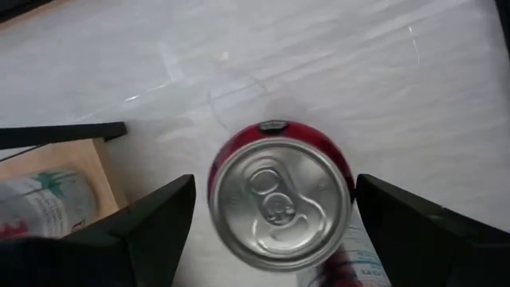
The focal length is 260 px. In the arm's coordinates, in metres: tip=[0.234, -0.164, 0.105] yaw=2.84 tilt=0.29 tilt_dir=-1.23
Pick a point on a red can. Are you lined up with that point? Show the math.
Red can: pixel (278, 195)
Spot straight below the gripper: (279, 187)
Offset right in the image ≈ 0.002 m
Offset up in the image ≈ 0.006 m (measured in the arm's xy plane; from this camera angle, the point appears below the landing spot)
Image right, in the arm's axes = (cos(yaw), sin(yaw)) = (cos(2.84), sin(2.84)) = (-0.955, 0.297)
Image up, in the arm's axes = (-sin(yaw), cos(yaw)) = (-0.297, -0.955)
Move = offset right × image right + offset up × image up = 0.002 × (-0.955, 0.297) + 0.006 × (-0.297, -0.955) = (-0.004, -0.005) m
Goal = tip + move = (0.234, -0.164) + (-0.004, -0.005) = (0.230, -0.169) m
Distance to move = √((-0.004)² + (-0.005)²) = 0.006 m
Lined up (within 0.02 m)? 0.006 < 0.02, so yes
